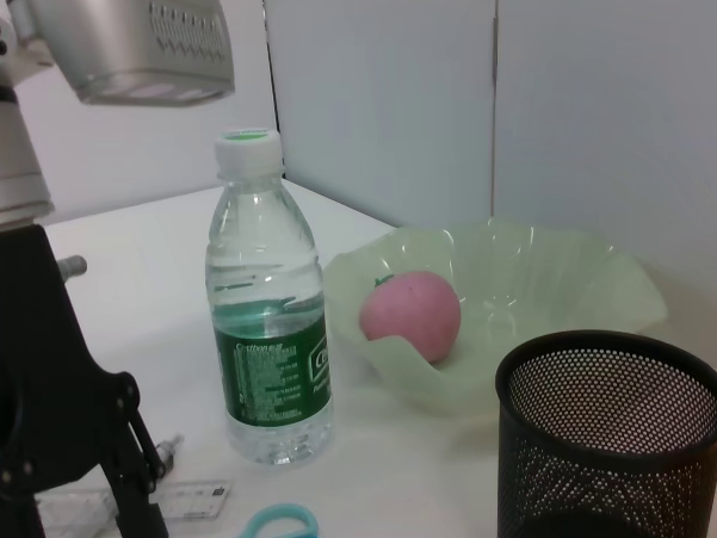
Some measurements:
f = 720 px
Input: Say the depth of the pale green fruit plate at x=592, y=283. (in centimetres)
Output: 48.8 centimetres from the camera.
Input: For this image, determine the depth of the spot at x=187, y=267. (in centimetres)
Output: Maybe 65.9 centimetres.
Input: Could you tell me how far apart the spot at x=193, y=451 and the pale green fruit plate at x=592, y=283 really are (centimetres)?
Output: approx 27.9 centimetres
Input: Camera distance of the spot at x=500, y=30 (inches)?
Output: 21.1 inches, roughly.
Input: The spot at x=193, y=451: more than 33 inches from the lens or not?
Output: No.
